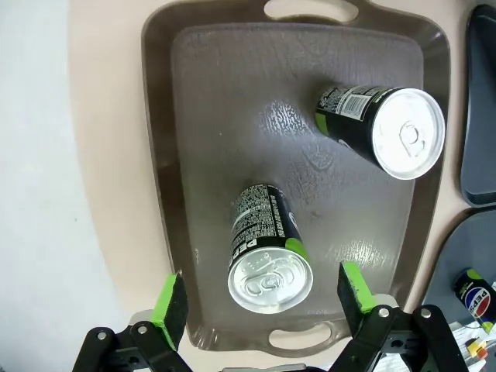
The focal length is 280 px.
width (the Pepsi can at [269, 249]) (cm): 4.8
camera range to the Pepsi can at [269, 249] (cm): 15.5
